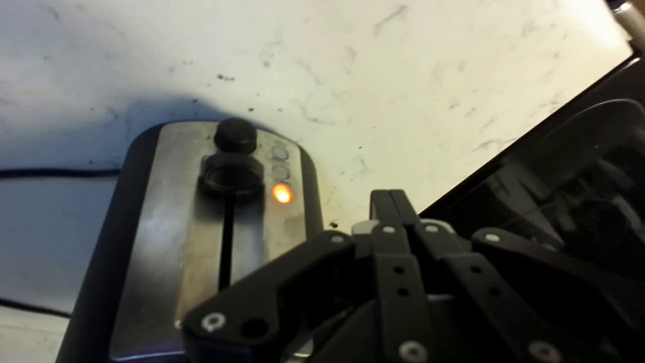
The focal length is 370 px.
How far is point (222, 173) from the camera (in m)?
0.238
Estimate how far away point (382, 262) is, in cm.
10.2
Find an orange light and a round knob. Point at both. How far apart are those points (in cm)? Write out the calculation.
Orange light: pixel (282, 193), depth ≈ 25.5 cm
Round knob: pixel (236, 135), depth ≈ 25.9 cm
Gap across the image ≈ 5.2 cm
Depth gap = 25.9 - 25.5 = 0.4 cm
Distance = √(gap across the image² + depth gap²) = √(5.2² + 0.4²) = 5.2 cm
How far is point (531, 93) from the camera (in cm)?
31.6
